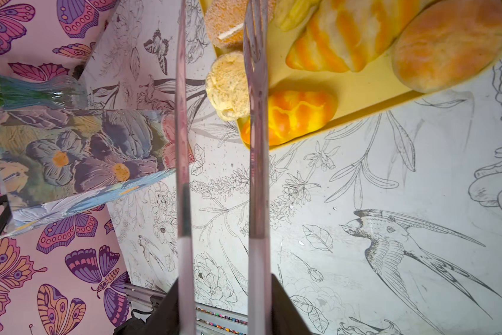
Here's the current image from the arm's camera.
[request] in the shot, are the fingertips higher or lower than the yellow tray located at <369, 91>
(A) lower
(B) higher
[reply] A
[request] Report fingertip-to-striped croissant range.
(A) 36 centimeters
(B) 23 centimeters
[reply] B
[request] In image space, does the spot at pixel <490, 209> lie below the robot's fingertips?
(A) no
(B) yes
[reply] A
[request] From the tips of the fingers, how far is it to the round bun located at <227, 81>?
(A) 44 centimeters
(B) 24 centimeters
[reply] B
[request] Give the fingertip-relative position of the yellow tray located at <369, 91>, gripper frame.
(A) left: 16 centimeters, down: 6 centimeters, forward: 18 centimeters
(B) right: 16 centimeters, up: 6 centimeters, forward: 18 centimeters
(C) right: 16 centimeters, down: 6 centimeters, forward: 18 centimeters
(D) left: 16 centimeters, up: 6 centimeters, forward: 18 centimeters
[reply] B
